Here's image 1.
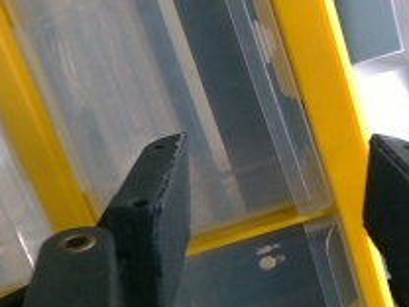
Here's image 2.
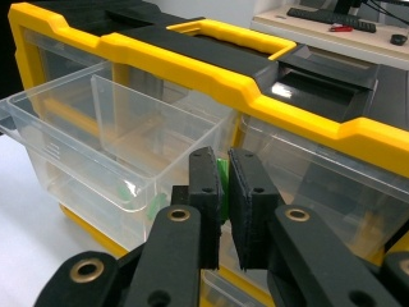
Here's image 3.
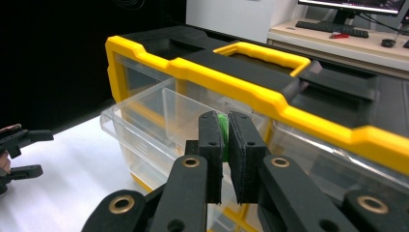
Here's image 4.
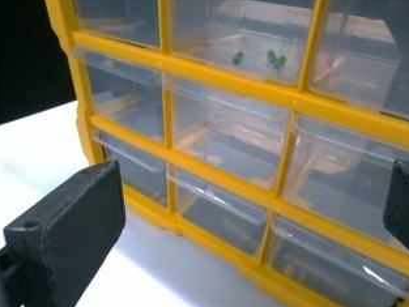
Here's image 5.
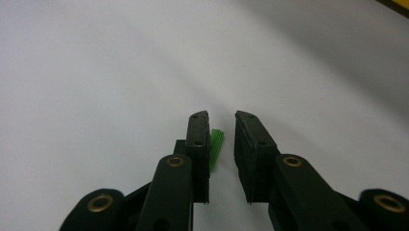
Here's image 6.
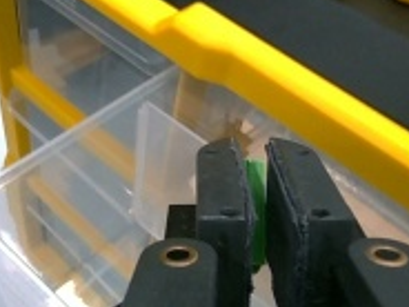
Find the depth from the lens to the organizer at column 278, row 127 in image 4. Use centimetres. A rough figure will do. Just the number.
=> 21
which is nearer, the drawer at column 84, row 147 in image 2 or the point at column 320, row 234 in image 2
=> point at column 320, row 234 in image 2
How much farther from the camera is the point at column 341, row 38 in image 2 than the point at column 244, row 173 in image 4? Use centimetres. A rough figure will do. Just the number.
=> 94
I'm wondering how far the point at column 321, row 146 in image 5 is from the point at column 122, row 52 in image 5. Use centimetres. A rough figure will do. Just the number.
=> 14
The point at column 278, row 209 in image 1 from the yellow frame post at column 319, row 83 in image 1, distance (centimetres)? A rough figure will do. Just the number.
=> 5
